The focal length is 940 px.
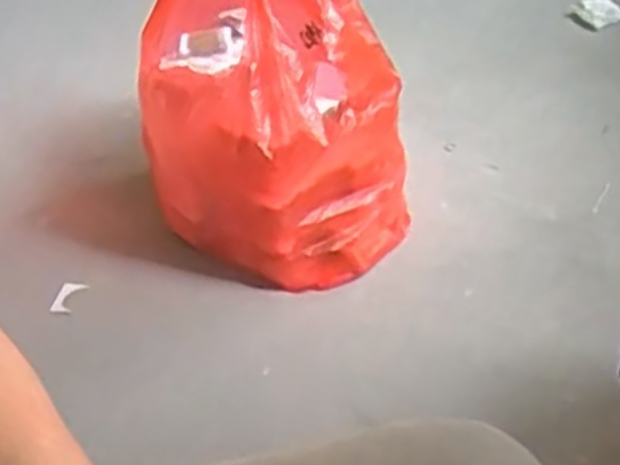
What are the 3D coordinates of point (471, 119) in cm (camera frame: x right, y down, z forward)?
(26.5, -18.7, 155.8)

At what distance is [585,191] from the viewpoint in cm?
141.9

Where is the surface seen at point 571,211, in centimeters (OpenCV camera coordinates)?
(38.0, -3.1, 138.9)

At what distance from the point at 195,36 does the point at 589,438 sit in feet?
2.557

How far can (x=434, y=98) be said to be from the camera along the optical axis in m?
1.600

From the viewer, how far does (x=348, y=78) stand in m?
1.237

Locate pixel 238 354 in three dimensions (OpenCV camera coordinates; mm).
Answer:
(-94, 161, 1229)

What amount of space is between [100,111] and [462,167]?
683 mm

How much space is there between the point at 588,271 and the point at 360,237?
0.319 m

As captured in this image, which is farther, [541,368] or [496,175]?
[496,175]

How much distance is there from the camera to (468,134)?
1533mm

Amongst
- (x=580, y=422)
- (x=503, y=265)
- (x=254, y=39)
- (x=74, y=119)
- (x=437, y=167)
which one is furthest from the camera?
(x=74, y=119)

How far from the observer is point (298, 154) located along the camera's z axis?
1.191m

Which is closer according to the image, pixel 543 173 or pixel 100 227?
pixel 543 173

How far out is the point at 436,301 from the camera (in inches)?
51.80

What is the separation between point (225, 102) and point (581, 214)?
1.815 feet

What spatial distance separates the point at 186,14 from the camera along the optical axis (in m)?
1.374

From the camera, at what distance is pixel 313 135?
120.2cm

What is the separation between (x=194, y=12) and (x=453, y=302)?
0.563m

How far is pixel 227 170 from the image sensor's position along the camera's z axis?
1228 millimetres

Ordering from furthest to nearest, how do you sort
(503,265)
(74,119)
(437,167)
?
1. (74,119)
2. (437,167)
3. (503,265)

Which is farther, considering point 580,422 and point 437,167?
point 437,167

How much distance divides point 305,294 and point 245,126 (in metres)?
0.256
